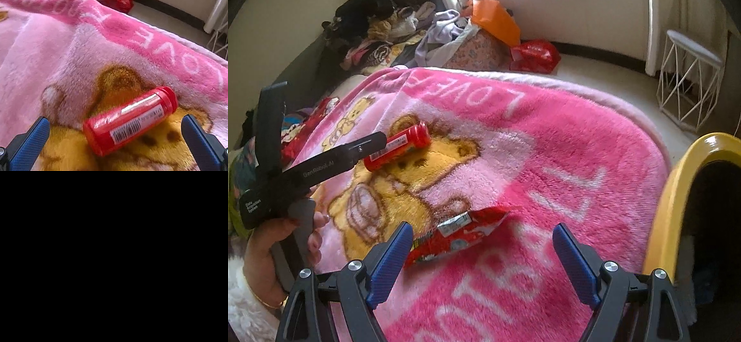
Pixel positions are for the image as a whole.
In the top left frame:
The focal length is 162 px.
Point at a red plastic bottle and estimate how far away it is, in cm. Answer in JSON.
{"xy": [130, 121], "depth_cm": 13.1}
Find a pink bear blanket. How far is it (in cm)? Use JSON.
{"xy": [60, 43], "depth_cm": 19.0}
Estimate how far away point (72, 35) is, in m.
0.199
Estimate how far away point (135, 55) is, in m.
0.195
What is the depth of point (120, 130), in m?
0.125
